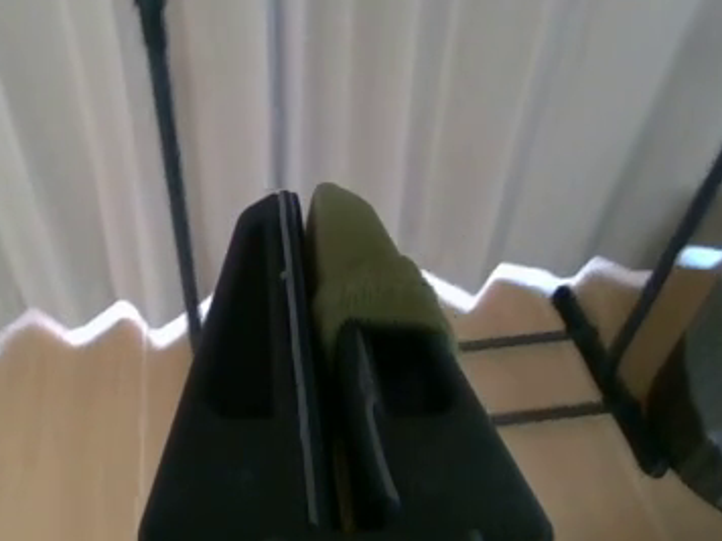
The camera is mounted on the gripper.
Work out how far the spot at (694, 37) is from the camera's viewpoint. Measure in inches. ~43.0 inches.
Distance of the spot at (564, 438) from the lens in inches? ~49.5 inches.
How far does the spot at (246, 96) lie from the point of view of this shot in inches? ~38.8 inches.
How far away from the viewer does the spot at (514, 134) sit in inches? ~44.9 inches.
Compute the depth of the spot at (147, 252) in camera coordinates. Measure in inches. ~46.5 inches.
